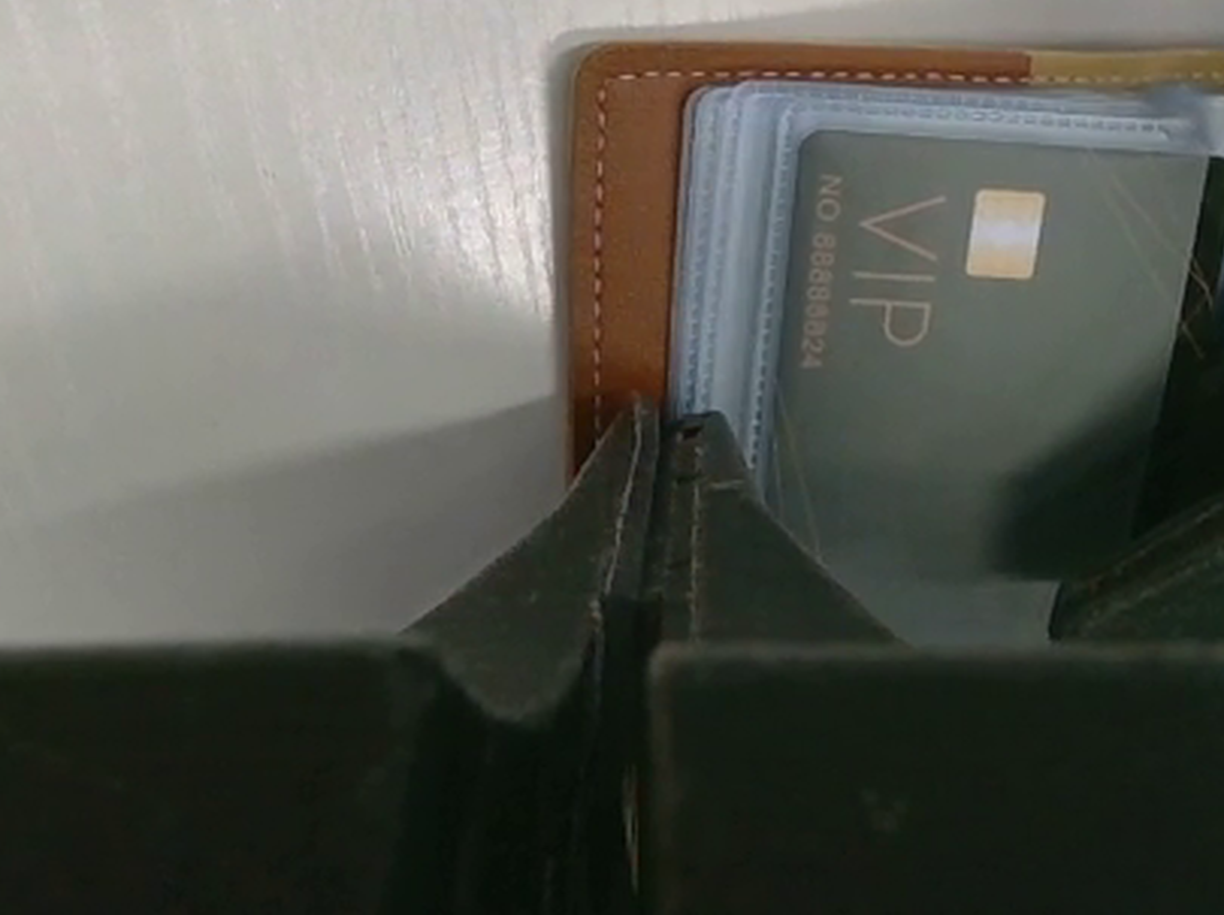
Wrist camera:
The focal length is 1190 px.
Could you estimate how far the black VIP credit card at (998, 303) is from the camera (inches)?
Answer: Roughly 5.8 inches.
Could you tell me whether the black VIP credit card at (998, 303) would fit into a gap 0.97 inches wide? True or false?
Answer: False
